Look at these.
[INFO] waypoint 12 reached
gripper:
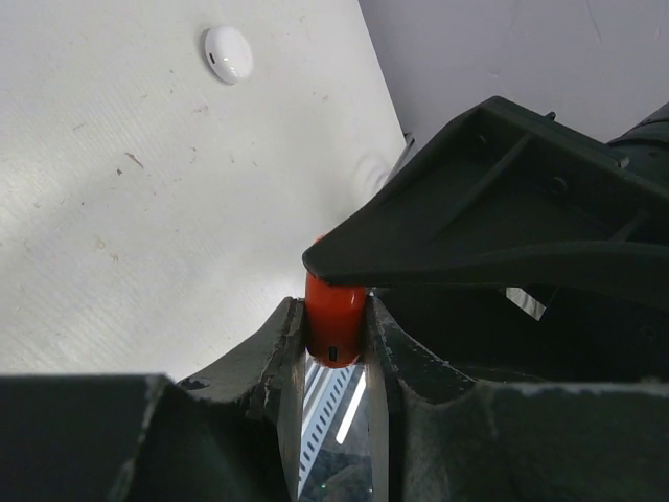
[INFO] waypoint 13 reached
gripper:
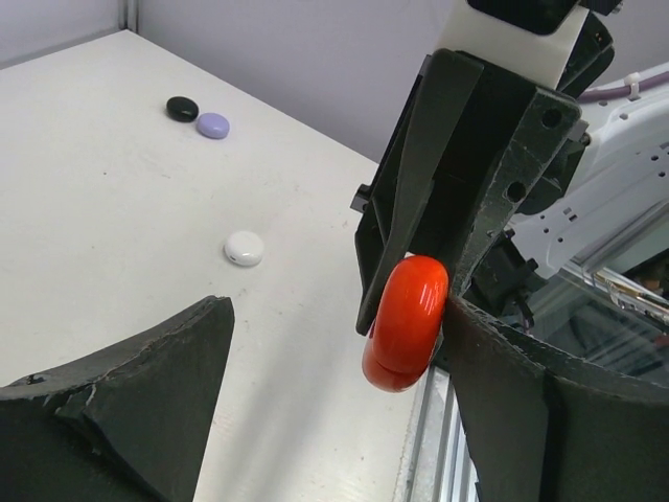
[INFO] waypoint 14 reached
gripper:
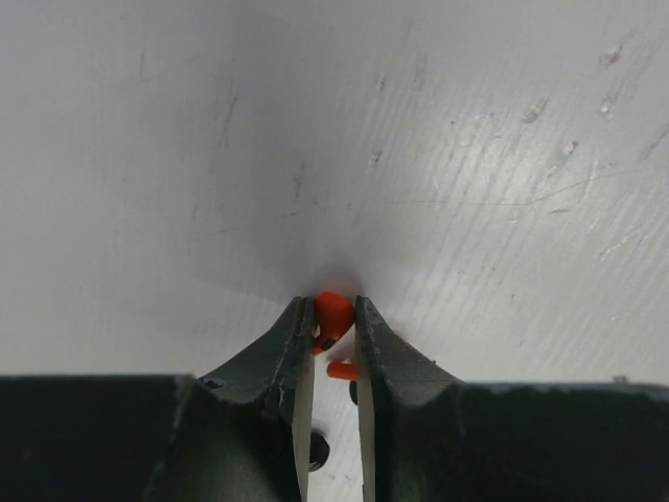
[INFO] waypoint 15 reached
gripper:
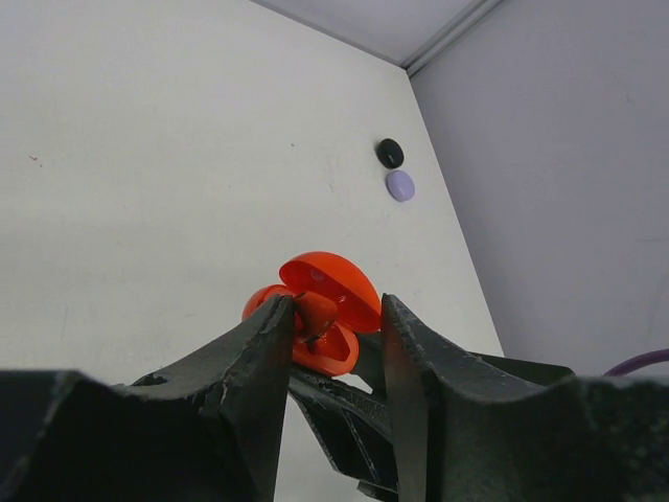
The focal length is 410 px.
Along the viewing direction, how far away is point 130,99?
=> 39.7 centimeters
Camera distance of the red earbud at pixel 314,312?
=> 15.1 centimeters
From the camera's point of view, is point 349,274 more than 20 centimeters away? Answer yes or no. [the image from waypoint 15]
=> No
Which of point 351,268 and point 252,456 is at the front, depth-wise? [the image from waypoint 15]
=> Point 252,456
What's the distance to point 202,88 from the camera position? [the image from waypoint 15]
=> 46.0 centimeters
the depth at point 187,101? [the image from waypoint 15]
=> 44.1 centimeters
